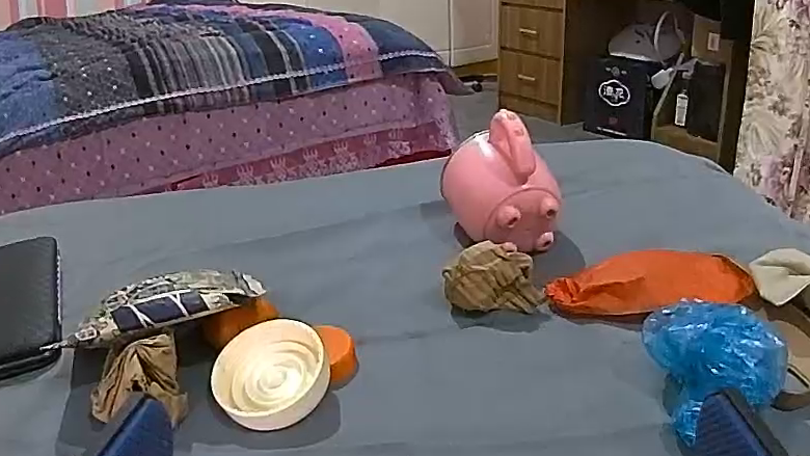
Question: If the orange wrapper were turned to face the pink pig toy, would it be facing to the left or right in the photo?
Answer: Left.

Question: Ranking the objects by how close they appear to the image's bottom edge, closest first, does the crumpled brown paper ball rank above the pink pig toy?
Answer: Yes.

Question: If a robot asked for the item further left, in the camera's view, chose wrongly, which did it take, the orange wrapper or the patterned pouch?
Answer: The orange wrapper.

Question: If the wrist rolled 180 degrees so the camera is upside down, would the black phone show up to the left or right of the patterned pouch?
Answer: Right.

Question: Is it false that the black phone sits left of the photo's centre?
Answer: No.

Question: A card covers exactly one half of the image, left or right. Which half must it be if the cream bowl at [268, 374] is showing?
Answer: Right.

